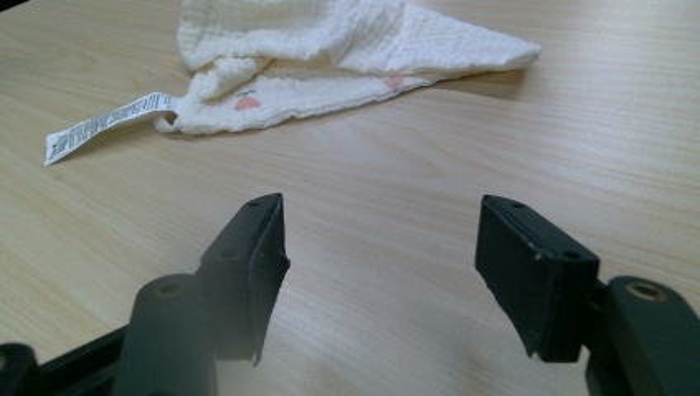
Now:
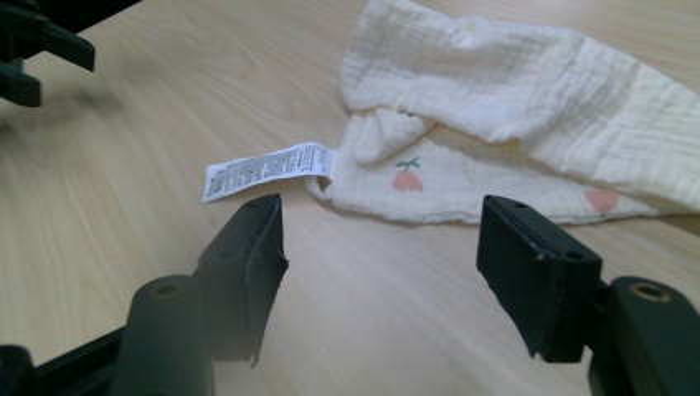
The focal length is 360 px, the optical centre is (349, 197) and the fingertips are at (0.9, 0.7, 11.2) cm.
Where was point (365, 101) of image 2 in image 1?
[203, 57]
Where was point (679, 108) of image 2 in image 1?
[431, 21]
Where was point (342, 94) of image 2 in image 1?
[183, 60]
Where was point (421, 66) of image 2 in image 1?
[248, 26]
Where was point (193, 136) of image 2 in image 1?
[28, 120]
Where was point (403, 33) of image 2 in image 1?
out of view
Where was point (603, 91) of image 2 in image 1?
[382, 18]
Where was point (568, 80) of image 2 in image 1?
[356, 11]
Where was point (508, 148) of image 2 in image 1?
[325, 68]
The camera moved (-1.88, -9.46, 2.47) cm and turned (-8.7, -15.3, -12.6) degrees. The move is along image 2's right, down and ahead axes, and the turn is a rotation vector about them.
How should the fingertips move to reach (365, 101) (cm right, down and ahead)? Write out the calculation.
Match in image 1: (203, 57)
Lens distortion: small
Corrected for the turn = (203, 57) rotated by (8.7, 15.3, 12.6) degrees = (339, -19)
Shift in y = -19 − 101 = -120 px
Pixels from centre = -19 − 197 = -216 px
Depth = (focal length × move down − pixels from centre × move ahead) ÷ shift = (360 × (-9.46) − (-216) × 2.47) ÷ (-120) = (-3405.6 − (-533.52)) ÷ (-120) = -2872.08 ÷ (-120) = 23.9 cm
Right of the camera = (x − centre x) × depth ÷ focal length = (365 − 349) × 23.9 ÷ 360 = 1.1 cm
Down from the camera = (y − centre y) × depth ÷ focal length = (101 − 197) × 23.9 ÷ 360 = -6.4 cm
Offset = (right, down, depth) − fingertips = (1.1, -6.4, 23.9) − (0.9, 0.7, 11.2) = (0.2, -7.1, 12.7) cm
Between the fingers? no
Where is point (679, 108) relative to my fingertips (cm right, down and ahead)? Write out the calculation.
Match in image 1: (431, 21)
Lens distortion: small
Corrected for the turn = (431, 21) rotated by (8.7, 15.3, 12.6) degrees = (609, -42)
Shift in y = -42 − 108 = -150 px
Pixels from centre = -42 − 197 = -239 px
Depth = (focal length × move down − pixels from centre × move ahead) ÷ shift = (360 × (-9.46) − (-239) × 2.47) ÷ (-150) = (-3405.6 − (-590.33)) ÷ (-150) = -2815.27 ÷ (-150) = 18.8 cm
Right of the camera ≈ 17.4 cm
Down from the camera ≈ -4.7 cm
Offset = (right, down, depth) − fingertips = (17.4, -4.7, 18.8) − (0.9, 0.7, 11.2) = (16.5, -5.4, 7.6) cm
Between the fingers? no
